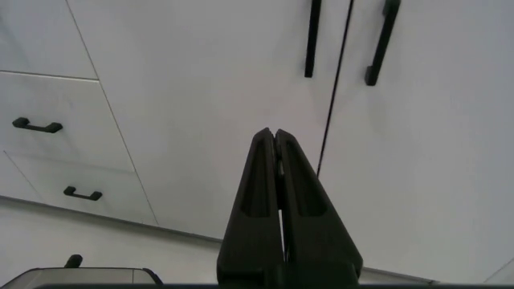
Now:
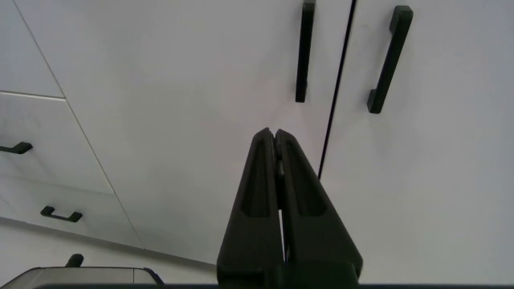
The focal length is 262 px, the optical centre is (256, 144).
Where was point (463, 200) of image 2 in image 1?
[448, 165]
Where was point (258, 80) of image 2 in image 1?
[272, 59]
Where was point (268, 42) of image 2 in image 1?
[282, 25]
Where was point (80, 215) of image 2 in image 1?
[100, 194]
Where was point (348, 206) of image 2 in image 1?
[349, 175]
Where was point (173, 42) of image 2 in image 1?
[200, 26]
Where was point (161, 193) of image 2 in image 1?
[179, 168]
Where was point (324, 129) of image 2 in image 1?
[328, 102]
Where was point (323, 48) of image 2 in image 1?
[328, 30]
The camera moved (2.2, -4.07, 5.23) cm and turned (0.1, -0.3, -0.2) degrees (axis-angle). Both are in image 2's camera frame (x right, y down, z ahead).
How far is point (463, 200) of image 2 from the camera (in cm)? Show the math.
Same point in image 1: (448, 165)
Lens distortion: small
Corrected for the turn = (448, 165) rotated by (-0.1, 0.3, 0.2) degrees = (450, 166)
Disparity in y = 166 - 200 = -34 px
Pixels from centre = 166 - 144 = 22 px
Depth = (focal length * move down - pixels from centre * move ahead) / disparity = (262 * (-4.07) - 22 * 5.23) / (-34) = (-1066.34 - 115.06) / (-34) = -1181.4 / (-34) = 34.7 cm
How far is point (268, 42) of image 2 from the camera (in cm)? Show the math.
Same point in image 1: (282, 25)
Lens distortion: small
Corrected for the turn = (282, 25) rotated by (-0.1, 0.3, 0.2) degrees = (284, 26)
Disparity in x = 284 - 268 = 16 px
Pixels from centre = 284 - 256 = 28 px
Depth = (focal length * move right - pixels from centre * move ahead) / disparity = (262 * 2.2 - 28 * 5.23) / 16 = (576.4 - 146.44) / 16 = 429.96 / 16 = 26.9 cm
